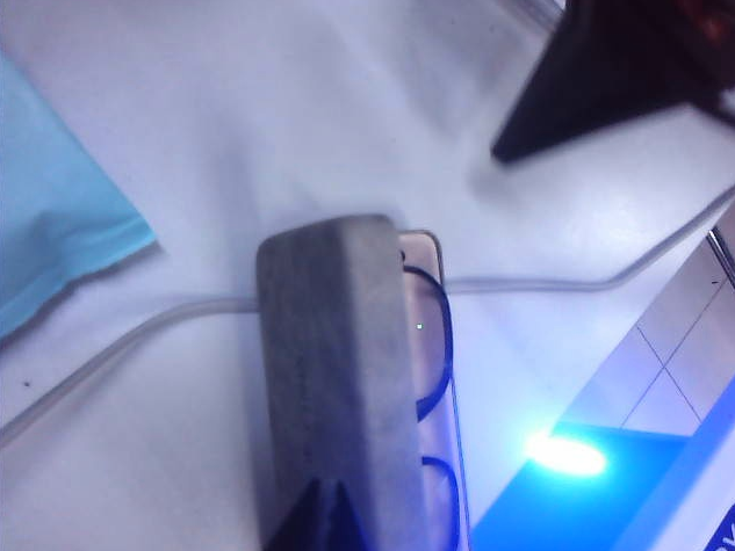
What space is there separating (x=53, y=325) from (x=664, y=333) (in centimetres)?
153.5

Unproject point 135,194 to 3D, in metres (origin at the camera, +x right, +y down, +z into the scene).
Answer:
(-0.084, -0.030, 0.194)

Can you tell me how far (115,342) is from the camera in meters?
0.19

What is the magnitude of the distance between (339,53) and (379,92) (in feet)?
0.08

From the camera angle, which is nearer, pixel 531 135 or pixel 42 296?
pixel 42 296

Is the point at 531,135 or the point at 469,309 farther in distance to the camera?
the point at 469,309

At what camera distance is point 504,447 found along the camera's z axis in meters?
0.25

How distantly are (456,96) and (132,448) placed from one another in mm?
203

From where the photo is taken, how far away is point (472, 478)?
0.796ft

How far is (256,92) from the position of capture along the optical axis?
21.4 centimetres

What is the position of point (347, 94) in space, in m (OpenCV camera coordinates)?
(-0.009, -0.079, 0.230)

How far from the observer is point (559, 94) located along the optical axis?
7.51 inches

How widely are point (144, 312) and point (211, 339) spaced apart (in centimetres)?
2.6

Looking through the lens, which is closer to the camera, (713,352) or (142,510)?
(142,510)

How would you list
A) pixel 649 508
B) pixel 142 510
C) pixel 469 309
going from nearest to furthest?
1. pixel 142 510
2. pixel 469 309
3. pixel 649 508

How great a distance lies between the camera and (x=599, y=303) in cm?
28.2

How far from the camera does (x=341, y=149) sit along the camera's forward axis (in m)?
0.23

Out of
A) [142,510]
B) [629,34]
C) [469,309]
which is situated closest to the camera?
[629,34]

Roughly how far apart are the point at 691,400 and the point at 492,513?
4.801ft

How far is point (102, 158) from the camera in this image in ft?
0.63

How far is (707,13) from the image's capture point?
0.14m

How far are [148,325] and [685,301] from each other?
1.59 meters

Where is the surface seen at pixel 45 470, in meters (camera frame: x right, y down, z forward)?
(-0.107, 0.065, 0.179)
